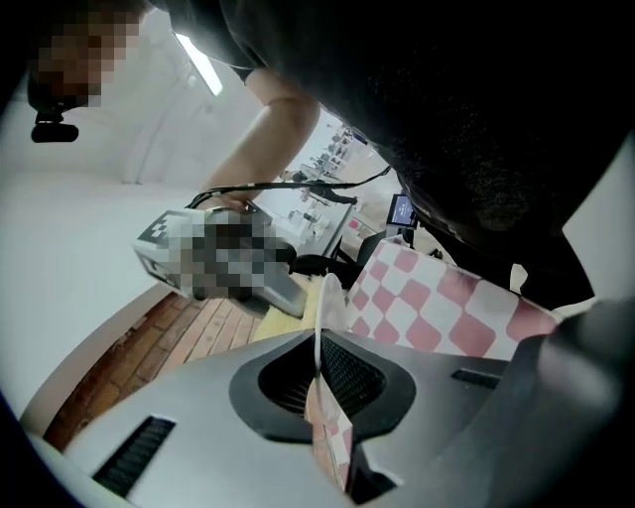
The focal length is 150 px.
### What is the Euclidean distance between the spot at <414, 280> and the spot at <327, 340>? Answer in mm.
372 millimeters

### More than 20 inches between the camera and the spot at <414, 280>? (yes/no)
no

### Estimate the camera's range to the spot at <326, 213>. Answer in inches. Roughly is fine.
63 inches

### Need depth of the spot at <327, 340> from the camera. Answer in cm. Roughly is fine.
9 centimeters

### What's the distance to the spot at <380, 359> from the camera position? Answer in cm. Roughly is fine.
6 centimeters

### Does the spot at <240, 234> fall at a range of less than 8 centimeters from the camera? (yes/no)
no

